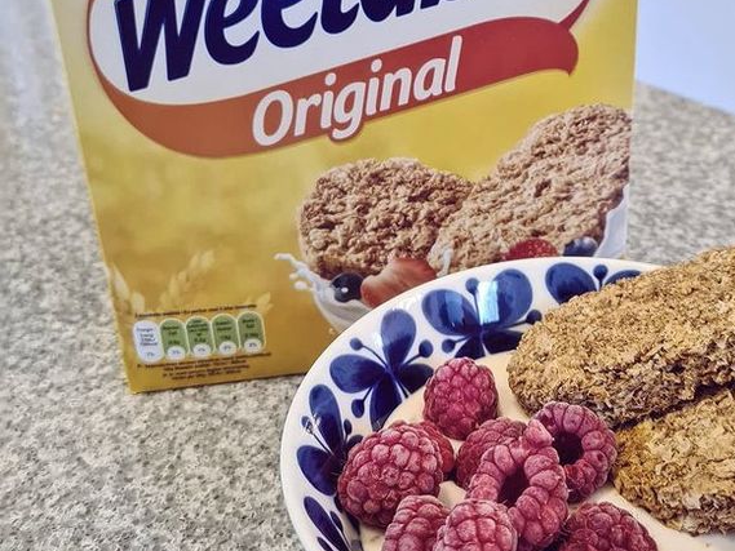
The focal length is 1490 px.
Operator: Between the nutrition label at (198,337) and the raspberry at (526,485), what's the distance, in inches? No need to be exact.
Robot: 5in
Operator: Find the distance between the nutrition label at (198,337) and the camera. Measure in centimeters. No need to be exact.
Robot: About 46cm.
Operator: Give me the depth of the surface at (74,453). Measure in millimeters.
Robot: It's 442mm away.
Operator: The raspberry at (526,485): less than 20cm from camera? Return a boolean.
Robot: False
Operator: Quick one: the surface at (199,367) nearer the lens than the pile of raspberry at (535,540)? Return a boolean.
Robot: False
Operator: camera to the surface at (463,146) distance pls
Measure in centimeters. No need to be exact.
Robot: Somewhere near 46cm.
